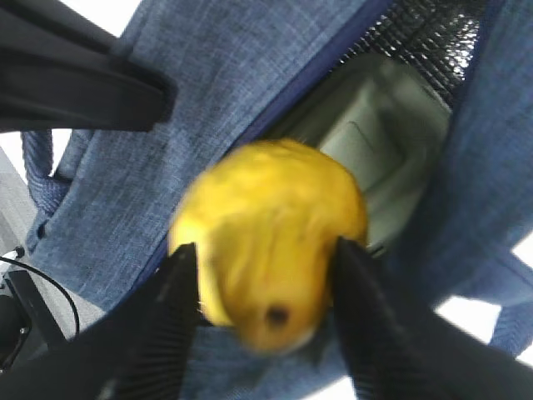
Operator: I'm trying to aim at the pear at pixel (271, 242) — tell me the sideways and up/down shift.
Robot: 2 millimeters to the right; 15 millimeters up
